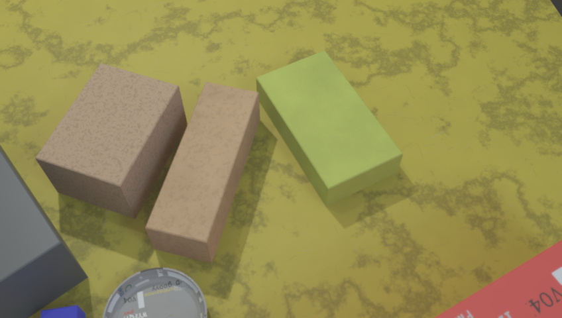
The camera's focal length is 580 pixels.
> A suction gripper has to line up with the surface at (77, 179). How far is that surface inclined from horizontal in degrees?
90
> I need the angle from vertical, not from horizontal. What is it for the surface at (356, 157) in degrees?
90
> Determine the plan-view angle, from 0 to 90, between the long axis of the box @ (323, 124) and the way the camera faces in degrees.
28
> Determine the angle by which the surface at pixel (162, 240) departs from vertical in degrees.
0
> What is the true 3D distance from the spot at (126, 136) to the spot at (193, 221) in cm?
8
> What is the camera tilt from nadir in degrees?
32
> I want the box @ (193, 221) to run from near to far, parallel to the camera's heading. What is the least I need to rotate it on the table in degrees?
14
